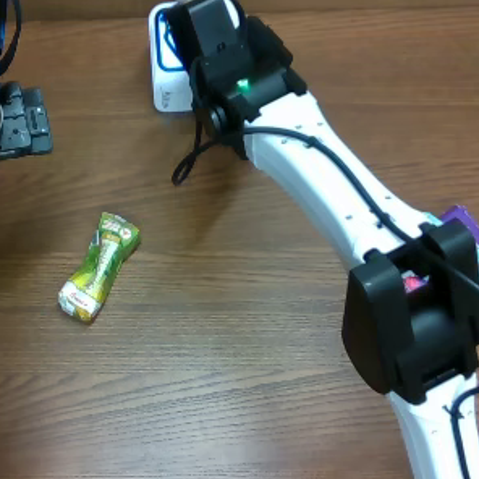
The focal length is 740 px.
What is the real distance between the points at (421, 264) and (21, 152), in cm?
37.7
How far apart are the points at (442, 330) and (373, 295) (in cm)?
8.4
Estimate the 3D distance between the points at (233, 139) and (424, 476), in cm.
33.9
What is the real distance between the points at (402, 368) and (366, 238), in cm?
10.3
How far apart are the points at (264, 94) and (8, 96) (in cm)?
24.2
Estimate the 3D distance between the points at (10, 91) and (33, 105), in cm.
3.0
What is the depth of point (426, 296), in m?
0.58
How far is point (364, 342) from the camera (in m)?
0.56
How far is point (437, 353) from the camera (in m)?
0.56
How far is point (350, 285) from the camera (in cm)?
53.9
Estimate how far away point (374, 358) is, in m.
0.56
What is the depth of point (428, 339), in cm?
55.9
